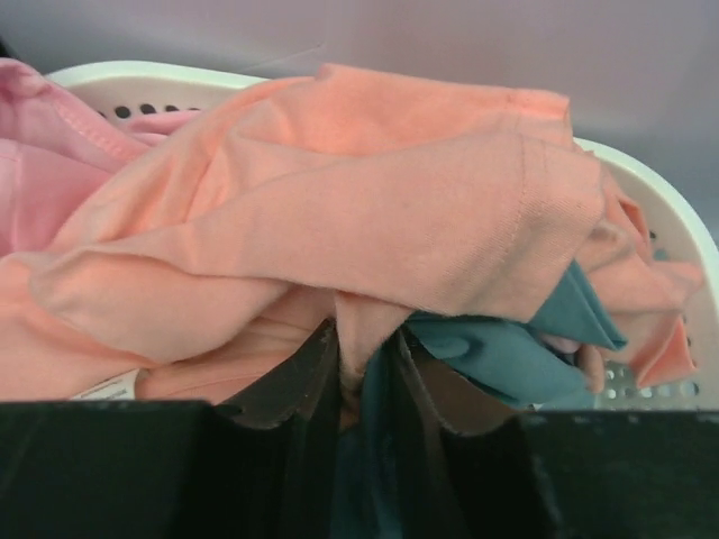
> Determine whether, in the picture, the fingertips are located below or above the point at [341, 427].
The fingertips appear above the point at [341, 427] in the picture.
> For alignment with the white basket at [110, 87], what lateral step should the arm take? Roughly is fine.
It's 5 in to the left.
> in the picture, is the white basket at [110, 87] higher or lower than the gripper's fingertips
The white basket at [110, 87] is higher in the picture.
